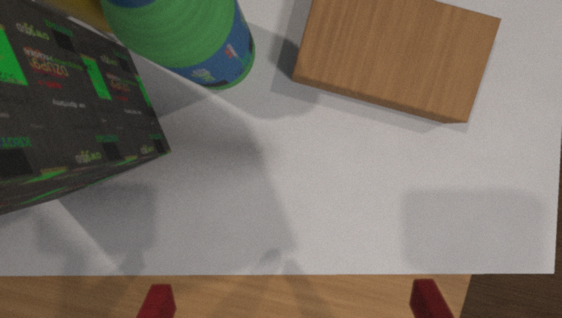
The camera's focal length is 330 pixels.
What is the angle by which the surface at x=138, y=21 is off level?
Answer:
64 degrees
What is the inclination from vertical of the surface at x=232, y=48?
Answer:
0 degrees
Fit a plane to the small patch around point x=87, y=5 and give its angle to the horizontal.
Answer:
89 degrees
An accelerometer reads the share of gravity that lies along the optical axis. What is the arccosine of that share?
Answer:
5 degrees
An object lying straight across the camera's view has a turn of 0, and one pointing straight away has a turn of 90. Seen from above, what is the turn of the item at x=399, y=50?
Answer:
16 degrees
